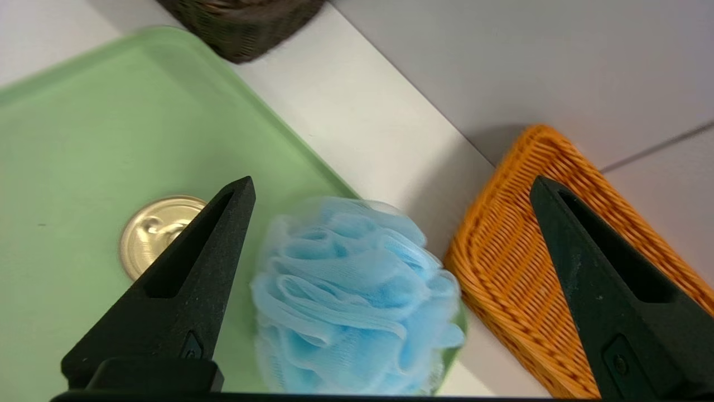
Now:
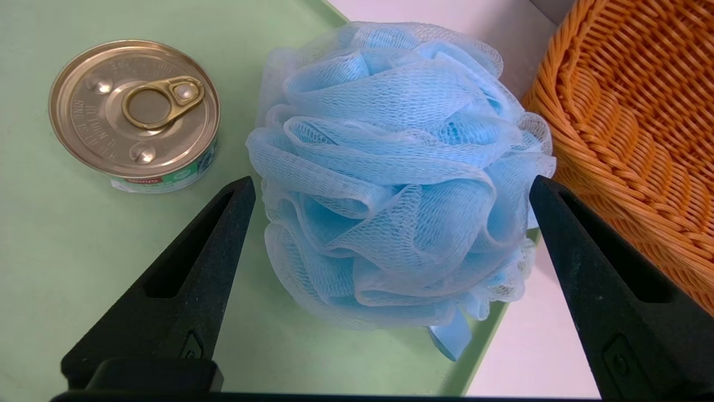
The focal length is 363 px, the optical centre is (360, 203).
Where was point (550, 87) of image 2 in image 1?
[462, 247]
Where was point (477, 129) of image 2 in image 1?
[398, 295]
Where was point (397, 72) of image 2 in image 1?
[350, 260]
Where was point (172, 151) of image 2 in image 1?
hidden
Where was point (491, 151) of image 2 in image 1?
[405, 309]
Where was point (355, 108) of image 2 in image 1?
[324, 276]
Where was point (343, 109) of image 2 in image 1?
[316, 275]
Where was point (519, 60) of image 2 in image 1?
[461, 195]
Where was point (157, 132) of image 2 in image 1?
hidden
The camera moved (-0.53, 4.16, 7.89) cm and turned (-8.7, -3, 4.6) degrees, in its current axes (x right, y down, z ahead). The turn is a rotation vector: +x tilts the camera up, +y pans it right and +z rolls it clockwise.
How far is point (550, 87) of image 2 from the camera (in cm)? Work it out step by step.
Match in image 1: (462, 247)
Lens distortion: small
With the camera's turn undone = (462, 247) rotated by (8.7, 3, -4.6) degrees = (483, 183)
Disparity in y = 183 − 87 = 96 px
Pixels from centre = 183 − 203 = -20 px
Depth = (focal length × move down − pixels from centre × move ahead) ÷ disparity = (363 × 4.16 − (-20) × 7.89) ÷ 96 = (1510.08 − (-157.8)) ÷ 96 = 1667.88 ÷ 96 = 17.4 cm
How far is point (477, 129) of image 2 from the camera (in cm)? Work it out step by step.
Match in image 1: (398, 295)
Lens distortion: small
With the camera's turn undone = (398, 295) rotated by (8.7, 3, -4.6) degrees = (421, 235)
Disparity in y = 235 − 129 = 106 px
Pixels from centre = 235 − 203 = 32 px
Depth = (focal length × move down − pixels from centre × move ahead) ÷ disparity = (363 × 4.16 − 32 × 7.89) ÷ 106 = (1510.08 − 252.48) ÷ 106 = 1257.6 ÷ 106 = 11.9 cm
